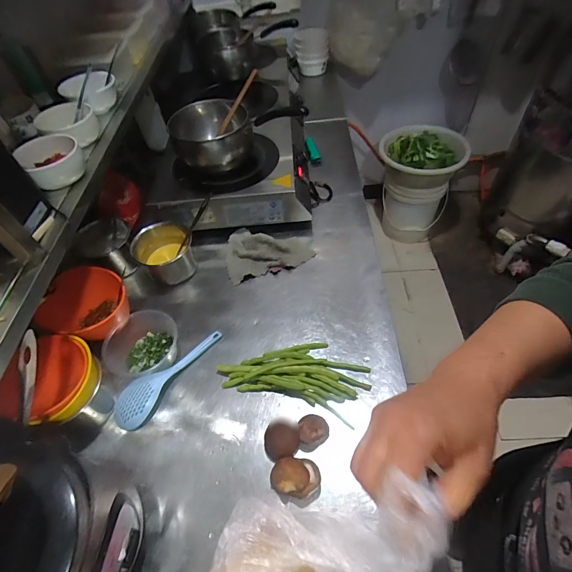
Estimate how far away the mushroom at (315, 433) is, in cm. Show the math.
Opposite edges: (310, 414), (310, 452)
Real size across the line of sight: about 6.6 cm
Size in the image = 452 - 414 = 38 px
Focal length: about 350 px
Depth = focal length * real size / size in the image = 350 * 6.6 / 38 = 60.8 cm
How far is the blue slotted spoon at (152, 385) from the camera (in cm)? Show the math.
Opposite edges: (217, 331), (127, 431)
Real size across the line of sight: about 26.6 cm
Size in the image = sqrt((217 - 127)^2 + (431 - 331)^2) = 135 px
Depth = focal length * real size / size in the image = 350 * 26.6 / 135 = 69.0 cm
